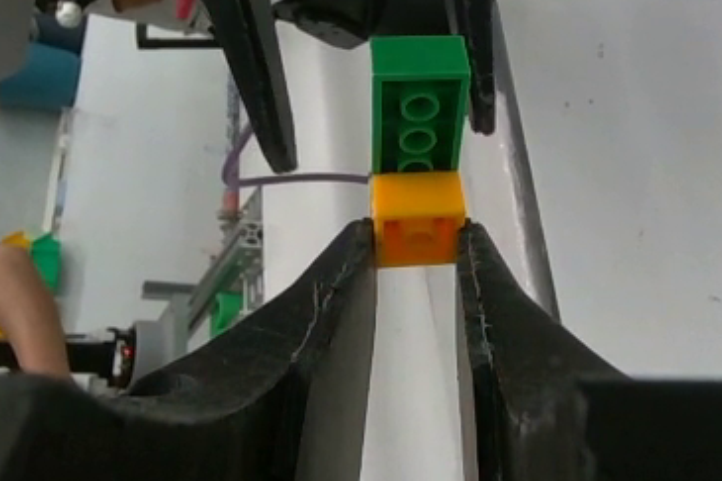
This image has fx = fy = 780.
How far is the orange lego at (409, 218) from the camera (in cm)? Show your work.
Real span ≈ 1.6 cm
Edge pixels: (374, 221), (465, 215)
Span in the image = √((465 - 374)² + (221 - 215)²) = 91 px
Distance from the camera = focal length · real span / span in the image = 780 · 1.6 / 91 = 13.7 cm
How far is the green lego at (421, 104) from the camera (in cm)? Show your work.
Real span ≈ 1.5 cm
Edge pixels: (373, 105), (466, 104)
Span in the image = √((466 - 373)² + (105 - 104)²) = 93 px
Distance from the camera = focal length · real span / span in the image = 780 · 1.5 / 93 = 12.6 cm
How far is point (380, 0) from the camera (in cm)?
57.7
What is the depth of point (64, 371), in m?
1.060
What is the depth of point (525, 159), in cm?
50.6
